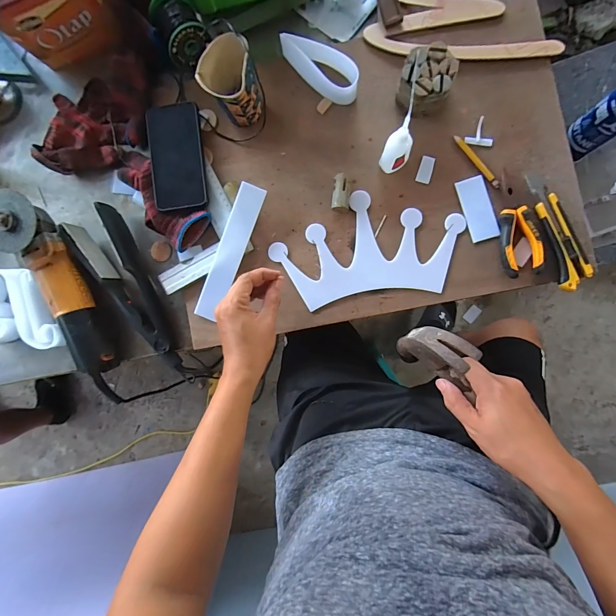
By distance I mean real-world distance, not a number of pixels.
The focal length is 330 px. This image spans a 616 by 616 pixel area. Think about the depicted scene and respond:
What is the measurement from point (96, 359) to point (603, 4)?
1.720m

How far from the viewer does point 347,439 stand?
0.442m

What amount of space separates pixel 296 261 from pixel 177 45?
0.369 metres

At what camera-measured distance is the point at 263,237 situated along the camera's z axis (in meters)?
0.509

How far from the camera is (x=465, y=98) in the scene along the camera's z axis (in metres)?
0.486

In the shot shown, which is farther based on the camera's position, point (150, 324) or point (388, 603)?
point (150, 324)

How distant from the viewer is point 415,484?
0.341 m

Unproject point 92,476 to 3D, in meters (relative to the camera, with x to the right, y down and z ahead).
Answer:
(-0.804, 0.626, 1.234)

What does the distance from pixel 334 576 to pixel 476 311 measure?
1144 mm

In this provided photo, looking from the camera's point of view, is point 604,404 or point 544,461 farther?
point 604,404

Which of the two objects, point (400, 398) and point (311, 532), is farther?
point (400, 398)

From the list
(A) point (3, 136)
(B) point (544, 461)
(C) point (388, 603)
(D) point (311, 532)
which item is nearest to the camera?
(C) point (388, 603)

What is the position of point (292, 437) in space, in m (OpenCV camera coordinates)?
(-0.023, 0.192, 0.493)

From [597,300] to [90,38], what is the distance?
1.564 m

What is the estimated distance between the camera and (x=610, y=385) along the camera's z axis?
3.808 ft

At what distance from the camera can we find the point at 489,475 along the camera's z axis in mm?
407

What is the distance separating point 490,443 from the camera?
348mm

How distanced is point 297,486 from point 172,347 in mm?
281

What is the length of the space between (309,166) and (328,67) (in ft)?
0.434

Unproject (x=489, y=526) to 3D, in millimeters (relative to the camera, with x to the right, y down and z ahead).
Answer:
(157, 190, 288)

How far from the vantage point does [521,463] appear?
32.6 cm

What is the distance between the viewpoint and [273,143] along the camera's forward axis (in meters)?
0.514

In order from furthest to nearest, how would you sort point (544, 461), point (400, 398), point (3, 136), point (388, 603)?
point (3, 136)
point (400, 398)
point (544, 461)
point (388, 603)
